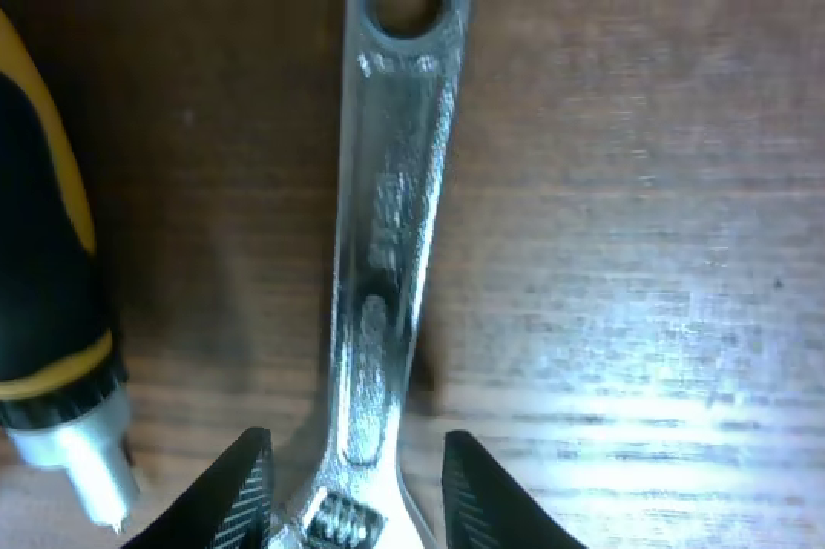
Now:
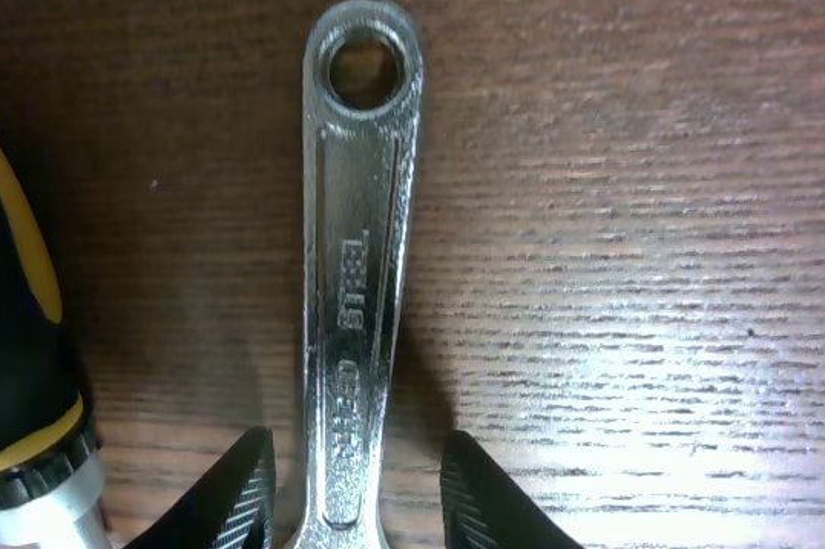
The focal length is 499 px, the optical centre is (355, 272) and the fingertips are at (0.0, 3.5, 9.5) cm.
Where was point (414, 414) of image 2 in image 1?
[437, 356]
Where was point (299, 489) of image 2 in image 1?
[319, 428]
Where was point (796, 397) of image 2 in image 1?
[818, 350]
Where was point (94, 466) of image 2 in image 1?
[121, 401]
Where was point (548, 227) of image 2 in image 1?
[582, 168]
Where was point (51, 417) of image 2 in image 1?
[80, 344]
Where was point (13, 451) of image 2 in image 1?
[43, 374]
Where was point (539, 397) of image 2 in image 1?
[561, 341]
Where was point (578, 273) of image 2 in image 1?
[609, 216]
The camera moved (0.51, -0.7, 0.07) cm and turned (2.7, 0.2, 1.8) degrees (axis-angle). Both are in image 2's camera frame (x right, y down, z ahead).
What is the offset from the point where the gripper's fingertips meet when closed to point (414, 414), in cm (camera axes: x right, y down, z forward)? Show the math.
Match in image 1: (437, 356)
Lens distortion: small
Without the rotation = (437, 356) rotated by (-2.7, -0.2, -1.8) degrees = (439, 378)
Shift in y = 378 - 414 = -36 px
Pixels from centre = 378 - 272 = 106 px
Depth = (focal length · move down - pixels from centre · move ahead) / shift = (499 · (-0.7) - 106 · 0.07) / (-36) = (-349.3 - 7.42) / (-36) = -356.72 / (-36) = 9.9 cm
Right of the camera = (x - centre x) · depth / focal length = (414 - 355) · 9.9 / 499 = 1.2 cm
Down from the camera = (y - centre y) · depth / focal length = (414 - 272) · 9.9 / 499 = 2.8 cm
From the fingertips = (right, down, depth) - fingertips = (1.2, 2.8, 9.9) - (0.0, 3.5, 9.5) = (1.2, -0.7, 0.4) cm
Between the fingers? maybe
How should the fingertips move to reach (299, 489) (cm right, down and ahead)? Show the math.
Match in image 1: (319, 428)
Lens distortion: small
Without the rotation = (319, 428) rotated by (-2.7, -0.2, -1.8) degrees = (322, 455)
Shift in y = 455 - 489 = -34 px
Pixels from centre = 455 - 272 = 183 px
Depth = (focal length · move down - pixels from centre · move ahead) / shift = (499 · (-0.7) - 183 · 0.07) / (-34) = (-349.3 - 12.81) / (-34) = -362.11 / (-34) = 10.7 cm
Right of the camera = (x - centre x) · depth / focal length = (299 - 355) · 10.7 / 499 = -1.2 cm
Down from the camera = (y - centre y) · depth / focal length = (489 - 272) · 10.7 / 499 = 4.7 cm
From the fingertips = (right, down, depth) - fingertips = (-1.2, 4.7, 10.7) - (0.0, 3.5, 9.5) = (-1.2, 1.2, 1.2) cm
Between the fingers? maybe
